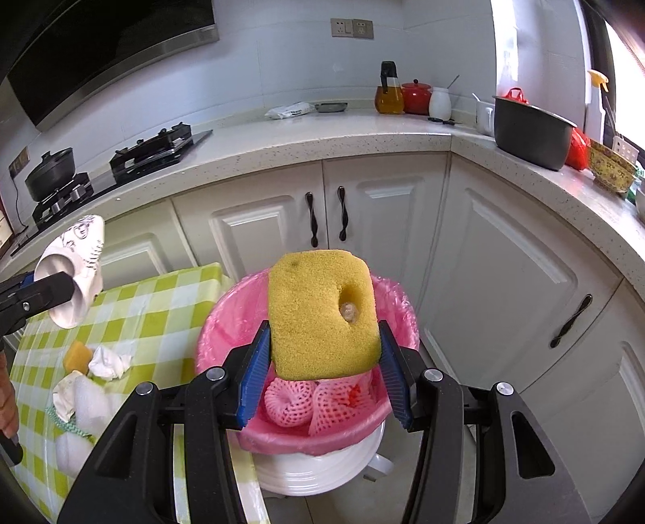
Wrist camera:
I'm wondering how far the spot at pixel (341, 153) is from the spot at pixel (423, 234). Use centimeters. ~33.2 centimeters.
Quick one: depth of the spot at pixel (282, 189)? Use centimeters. ~44.8 centimeters.
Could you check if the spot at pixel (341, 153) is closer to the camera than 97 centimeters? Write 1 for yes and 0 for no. 1
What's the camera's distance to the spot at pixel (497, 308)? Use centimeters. ~44.0 centimeters.
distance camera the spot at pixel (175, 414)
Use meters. ~0.060 meters.
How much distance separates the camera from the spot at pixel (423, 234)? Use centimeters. ~61.2 centimeters.
